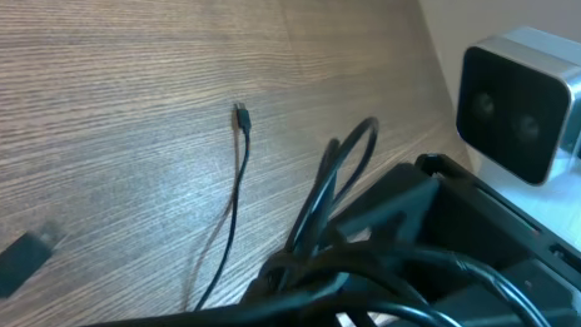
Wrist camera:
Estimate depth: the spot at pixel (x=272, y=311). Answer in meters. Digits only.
0.076
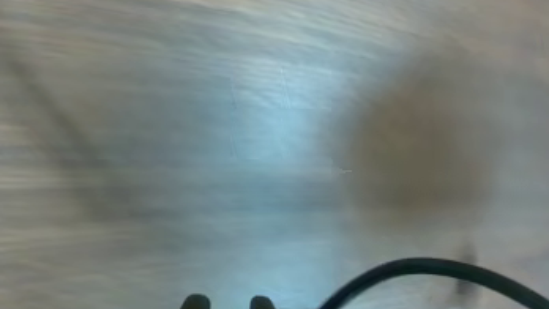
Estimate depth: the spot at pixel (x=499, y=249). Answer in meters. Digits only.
0.345
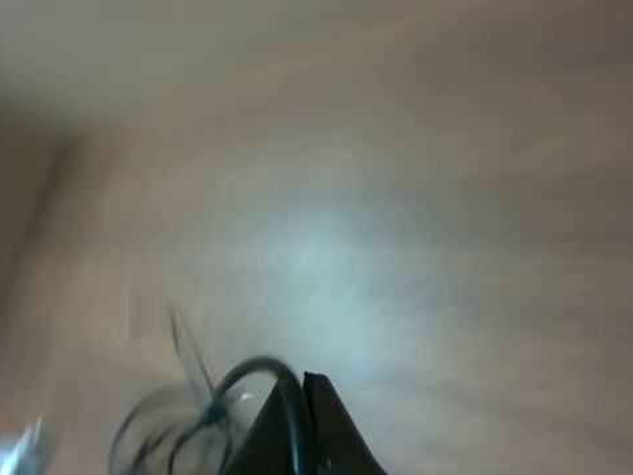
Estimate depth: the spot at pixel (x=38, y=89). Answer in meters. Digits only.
0.702
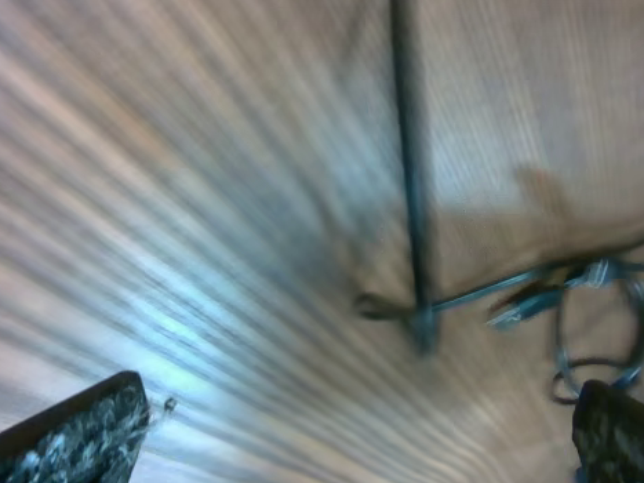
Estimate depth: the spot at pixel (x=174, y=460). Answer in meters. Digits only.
0.194
